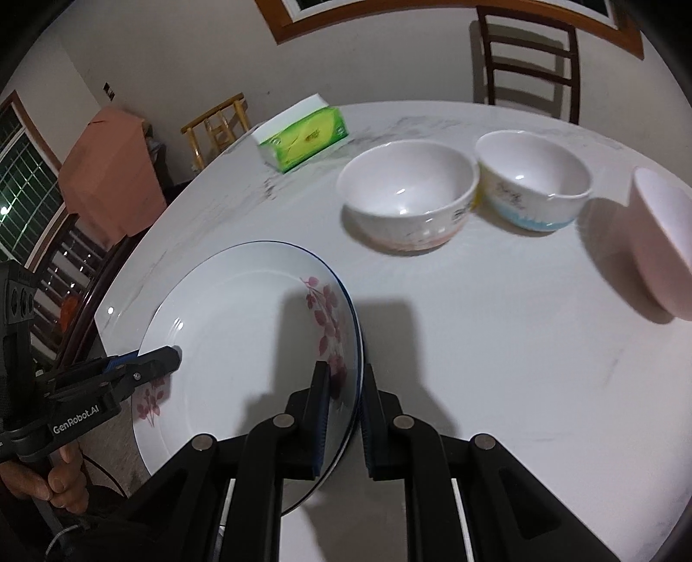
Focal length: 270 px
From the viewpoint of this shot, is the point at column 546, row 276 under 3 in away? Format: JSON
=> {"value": false}
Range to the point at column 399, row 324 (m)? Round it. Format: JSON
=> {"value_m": 0.19}
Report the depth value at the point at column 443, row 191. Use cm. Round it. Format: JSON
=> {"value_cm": 22}
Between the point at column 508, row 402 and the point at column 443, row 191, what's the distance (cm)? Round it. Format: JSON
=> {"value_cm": 19}
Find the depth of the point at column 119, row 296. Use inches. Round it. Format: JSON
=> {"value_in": 15}
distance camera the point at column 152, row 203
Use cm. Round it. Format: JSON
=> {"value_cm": 163}
